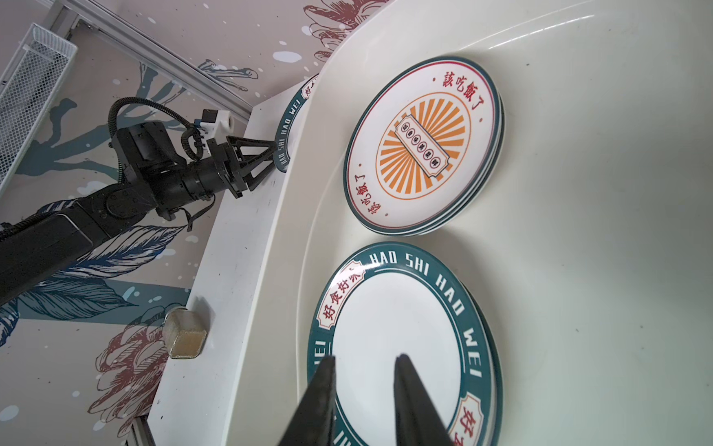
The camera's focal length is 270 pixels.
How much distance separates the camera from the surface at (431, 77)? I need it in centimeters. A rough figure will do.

around 29 centimeters

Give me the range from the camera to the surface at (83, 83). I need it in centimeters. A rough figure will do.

around 55 centimeters

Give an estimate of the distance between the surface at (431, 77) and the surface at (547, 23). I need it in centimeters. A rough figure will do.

around 11 centimeters

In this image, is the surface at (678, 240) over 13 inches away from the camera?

no

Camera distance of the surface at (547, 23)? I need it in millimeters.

around 226 millimeters

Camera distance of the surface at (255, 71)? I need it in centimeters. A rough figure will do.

around 60 centimeters

